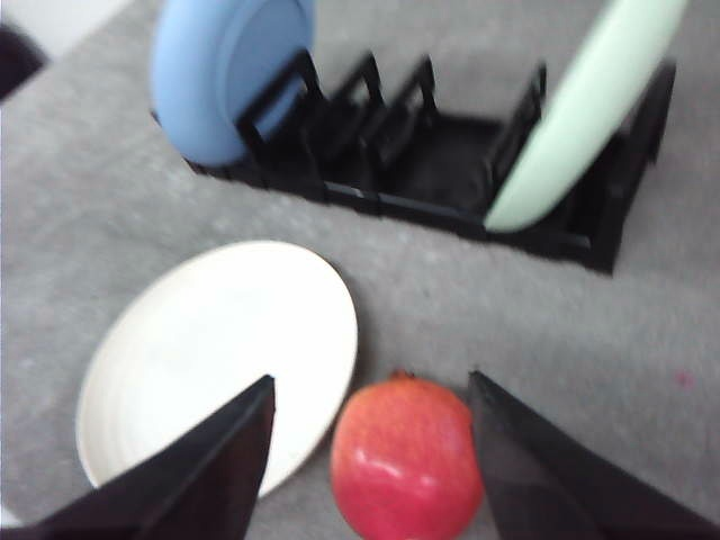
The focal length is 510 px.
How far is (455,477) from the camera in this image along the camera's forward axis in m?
0.224

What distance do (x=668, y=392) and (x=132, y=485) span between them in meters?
0.283

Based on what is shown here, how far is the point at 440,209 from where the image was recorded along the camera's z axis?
371 millimetres

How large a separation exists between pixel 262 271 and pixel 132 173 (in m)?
0.247

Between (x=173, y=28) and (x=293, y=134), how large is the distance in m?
0.159

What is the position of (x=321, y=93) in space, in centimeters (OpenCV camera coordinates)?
(-4.8, -17.2, 50.2)

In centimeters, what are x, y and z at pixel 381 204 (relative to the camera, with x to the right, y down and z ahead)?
(0.9, -5.1, 39.8)

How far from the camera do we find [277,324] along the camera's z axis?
37.5 centimetres

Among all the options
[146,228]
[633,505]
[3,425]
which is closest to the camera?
[633,505]

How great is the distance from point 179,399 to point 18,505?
0.130 meters

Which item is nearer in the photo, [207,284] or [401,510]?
[401,510]

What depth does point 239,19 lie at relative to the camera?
365 millimetres

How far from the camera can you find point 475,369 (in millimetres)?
314

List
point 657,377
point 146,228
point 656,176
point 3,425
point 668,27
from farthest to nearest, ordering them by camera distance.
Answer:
point 146,228, point 3,425, point 656,176, point 657,377, point 668,27

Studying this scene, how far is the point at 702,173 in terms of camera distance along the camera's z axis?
0.351 m

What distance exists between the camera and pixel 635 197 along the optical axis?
1.164ft

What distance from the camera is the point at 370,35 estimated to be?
577mm

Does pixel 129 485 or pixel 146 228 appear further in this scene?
pixel 146 228

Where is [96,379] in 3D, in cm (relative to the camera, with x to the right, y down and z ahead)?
(-19.6, 8.0, 36.7)

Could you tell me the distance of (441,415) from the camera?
0.781ft

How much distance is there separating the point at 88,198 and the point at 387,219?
0.342 metres

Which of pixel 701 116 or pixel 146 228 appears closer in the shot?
pixel 701 116

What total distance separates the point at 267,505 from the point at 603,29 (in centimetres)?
29.8
